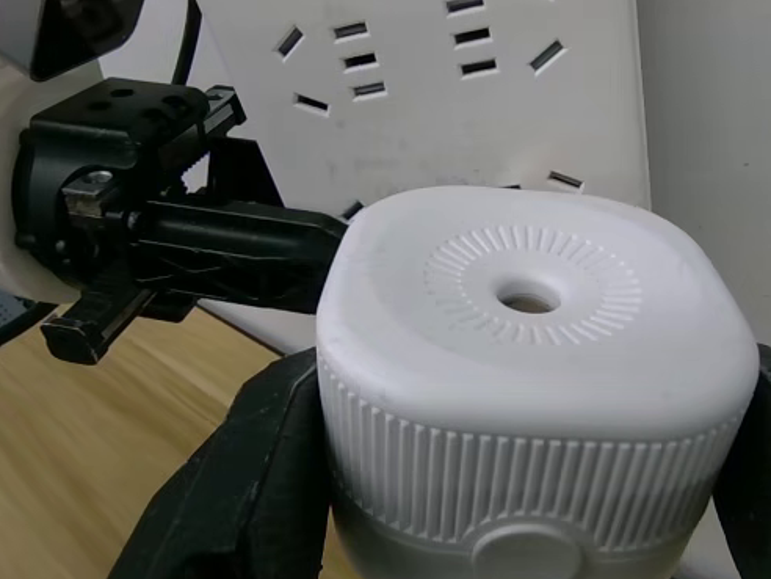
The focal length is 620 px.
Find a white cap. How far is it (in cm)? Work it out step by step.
Pixel: (539, 356)
Endpoints: (323, 397), (742, 415)
Size in pixels = sqrt((742 - 323)**2 + (415 - 397)**2) = 419 px
Physical size ~ 5.0 cm
Distance from the camera = focal length * physical size / size in pixels = 620 * 5.0 / 419 = 7.4 cm
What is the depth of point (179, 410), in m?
0.47
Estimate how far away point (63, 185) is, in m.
0.14
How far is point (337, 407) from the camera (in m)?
0.07
